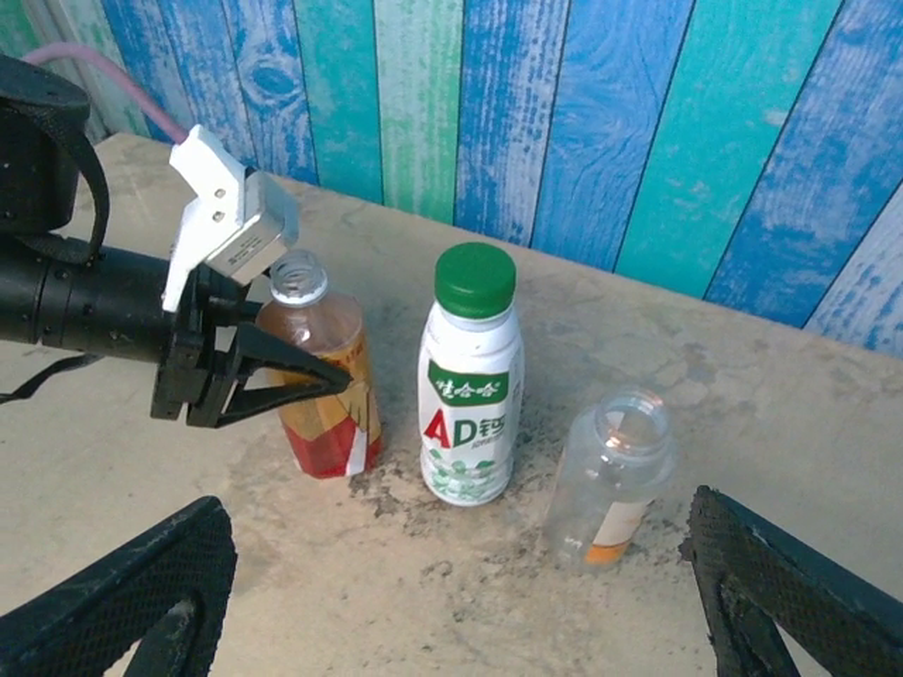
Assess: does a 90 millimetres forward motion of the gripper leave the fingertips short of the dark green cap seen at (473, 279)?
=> Yes.
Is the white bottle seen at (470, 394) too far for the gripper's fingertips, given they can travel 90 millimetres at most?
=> Yes.
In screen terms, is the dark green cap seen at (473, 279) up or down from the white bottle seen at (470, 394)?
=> up
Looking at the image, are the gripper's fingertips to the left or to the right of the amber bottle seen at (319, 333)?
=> right
